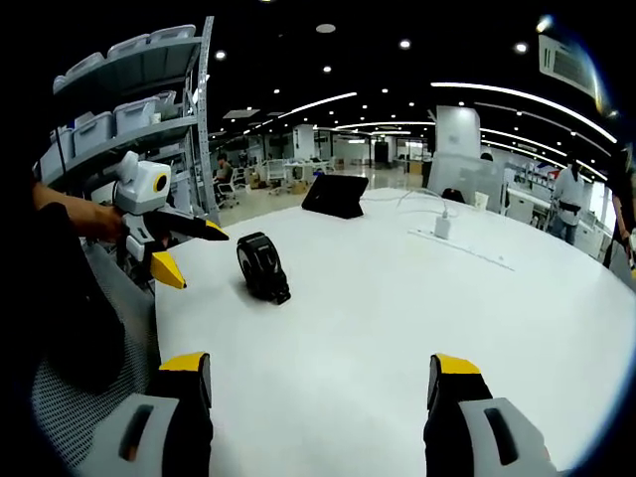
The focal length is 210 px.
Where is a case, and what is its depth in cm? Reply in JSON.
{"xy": [263, 266], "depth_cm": 28.5}
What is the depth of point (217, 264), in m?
0.406
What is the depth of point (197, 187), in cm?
133.2
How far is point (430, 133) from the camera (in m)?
4.326
